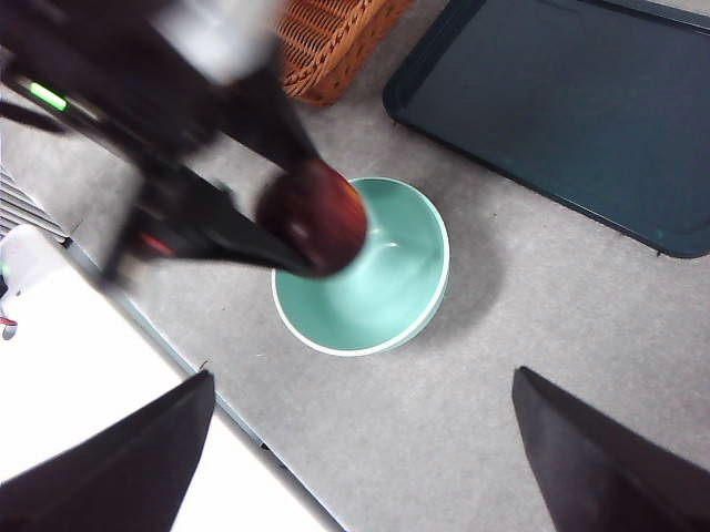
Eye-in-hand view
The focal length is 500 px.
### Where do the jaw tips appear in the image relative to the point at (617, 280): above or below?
Below

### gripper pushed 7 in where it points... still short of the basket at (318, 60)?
Yes

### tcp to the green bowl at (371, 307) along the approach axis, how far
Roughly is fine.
About 22 cm

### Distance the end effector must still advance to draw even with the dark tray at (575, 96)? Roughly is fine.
About 27 cm

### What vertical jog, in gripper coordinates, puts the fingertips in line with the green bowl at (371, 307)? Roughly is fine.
Down: 9 cm

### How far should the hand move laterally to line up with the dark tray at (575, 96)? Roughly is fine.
Right: 15 cm

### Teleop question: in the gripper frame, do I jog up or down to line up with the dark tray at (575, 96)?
Up

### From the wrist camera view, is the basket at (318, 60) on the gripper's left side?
Yes

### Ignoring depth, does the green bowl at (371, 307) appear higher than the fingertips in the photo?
Yes

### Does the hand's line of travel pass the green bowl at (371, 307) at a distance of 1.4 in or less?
No

